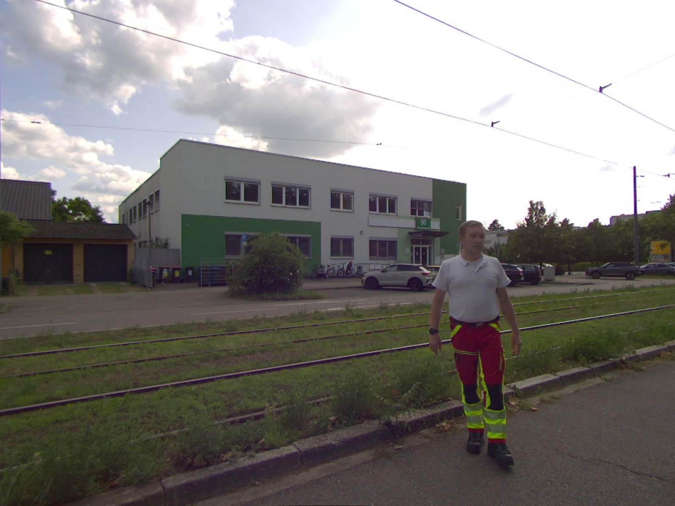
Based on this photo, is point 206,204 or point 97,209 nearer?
point 206,204

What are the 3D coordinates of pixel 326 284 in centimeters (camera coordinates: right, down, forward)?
(-65, 180, 2461)

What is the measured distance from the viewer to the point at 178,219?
27.7m

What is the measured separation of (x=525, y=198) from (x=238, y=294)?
39997mm

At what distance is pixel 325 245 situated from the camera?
34181 mm

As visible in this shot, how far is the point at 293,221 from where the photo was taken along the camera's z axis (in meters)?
32.5

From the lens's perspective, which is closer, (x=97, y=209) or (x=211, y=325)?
(x=211, y=325)

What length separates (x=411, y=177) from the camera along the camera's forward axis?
131 ft

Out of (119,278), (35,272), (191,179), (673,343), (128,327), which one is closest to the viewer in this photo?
(673,343)

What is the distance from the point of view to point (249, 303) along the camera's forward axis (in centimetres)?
1504

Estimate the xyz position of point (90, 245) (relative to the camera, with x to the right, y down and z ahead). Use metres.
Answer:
(-14.97, -0.46, 24.81)

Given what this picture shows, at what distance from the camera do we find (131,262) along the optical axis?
84.7ft

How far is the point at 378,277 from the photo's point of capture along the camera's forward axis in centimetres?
2472

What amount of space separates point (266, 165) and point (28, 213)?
1572 cm

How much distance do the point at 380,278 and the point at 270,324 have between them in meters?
16.2

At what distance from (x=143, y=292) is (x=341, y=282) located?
37.2ft

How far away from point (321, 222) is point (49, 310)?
22642 millimetres

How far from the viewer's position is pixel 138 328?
8.48 m

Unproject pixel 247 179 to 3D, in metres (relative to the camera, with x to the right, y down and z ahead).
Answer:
(-6.60, -5.17, 30.48)

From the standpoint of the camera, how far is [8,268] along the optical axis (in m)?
20.1

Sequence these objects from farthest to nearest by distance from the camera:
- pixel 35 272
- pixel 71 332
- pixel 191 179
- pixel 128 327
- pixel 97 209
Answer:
1. pixel 97 209
2. pixel 191 179
3. pixel 35 272
4. pixel 128 327
5. pixel 71 332

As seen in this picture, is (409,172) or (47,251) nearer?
(47,251)

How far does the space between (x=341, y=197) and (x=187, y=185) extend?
1434 centimetres
